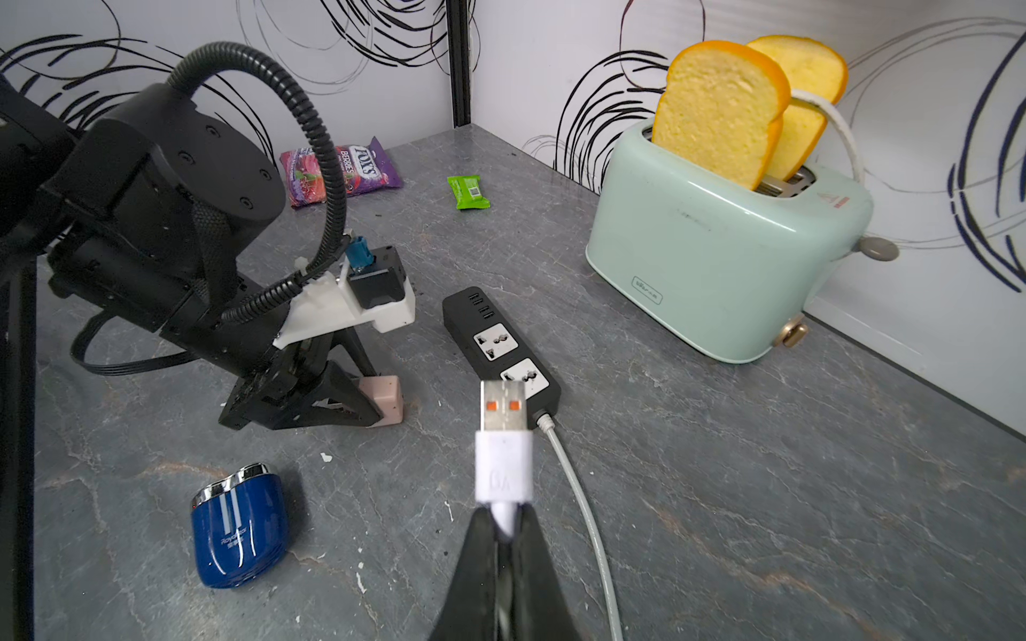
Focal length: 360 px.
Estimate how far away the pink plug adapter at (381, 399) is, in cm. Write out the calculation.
Actual size ≈ 4.2 cm
Opposite edges: (377, 376), (387, 425)
Size in the image = √((387 - 377)² + (425 - 376)²) = 50 px
Distance from the camera = focal length · actual size / size in the image = 360 · 4.2 / 50 = 30.2 cm
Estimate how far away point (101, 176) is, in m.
0.158
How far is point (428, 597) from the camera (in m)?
0.250
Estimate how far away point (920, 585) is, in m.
0.265
